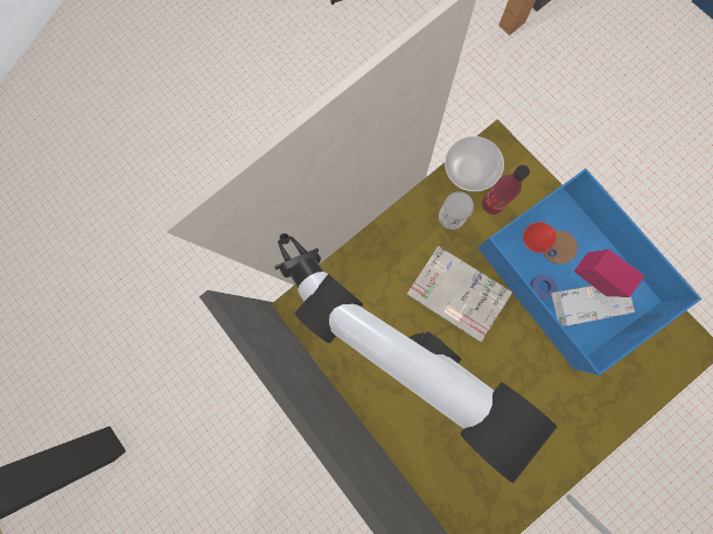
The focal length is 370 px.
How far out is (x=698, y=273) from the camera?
177.2cm

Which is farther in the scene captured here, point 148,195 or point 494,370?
point 148,195

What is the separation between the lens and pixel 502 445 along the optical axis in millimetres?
537

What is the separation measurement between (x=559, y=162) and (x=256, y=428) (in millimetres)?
2028

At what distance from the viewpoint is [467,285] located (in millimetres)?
999

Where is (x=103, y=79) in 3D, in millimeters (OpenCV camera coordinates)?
(-1465, -1085, 2180)

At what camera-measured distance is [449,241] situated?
1038 mm

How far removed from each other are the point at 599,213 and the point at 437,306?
1.600 ft

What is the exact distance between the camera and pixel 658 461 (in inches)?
65.61

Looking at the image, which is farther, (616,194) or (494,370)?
(616,194)

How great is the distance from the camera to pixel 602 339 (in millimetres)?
967

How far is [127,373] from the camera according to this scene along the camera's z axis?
1912mm

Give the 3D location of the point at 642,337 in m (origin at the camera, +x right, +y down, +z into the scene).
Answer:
(0.668, 0.165, 0.862)

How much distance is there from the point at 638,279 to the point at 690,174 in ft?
4.924

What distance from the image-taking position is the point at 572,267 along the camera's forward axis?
1.000 m

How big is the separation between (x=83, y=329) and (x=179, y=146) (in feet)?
3.599

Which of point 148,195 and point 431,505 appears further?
point 148,195
